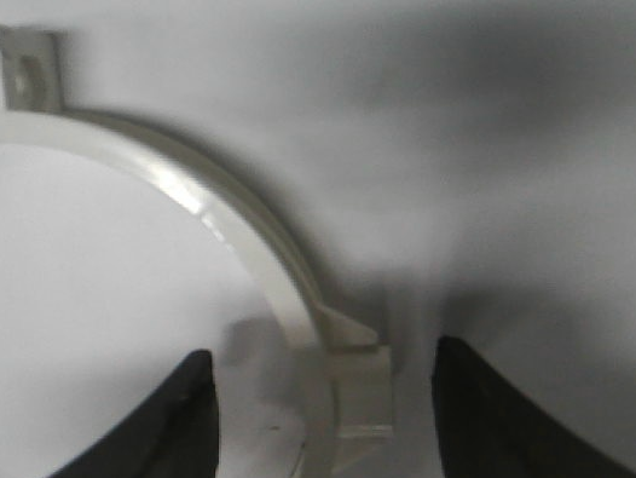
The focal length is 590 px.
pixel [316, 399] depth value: 11.5 cm.
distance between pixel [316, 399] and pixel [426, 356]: 2.9 cm.
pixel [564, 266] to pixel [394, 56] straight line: 5.6 cm.
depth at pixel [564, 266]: 12.5 cm.
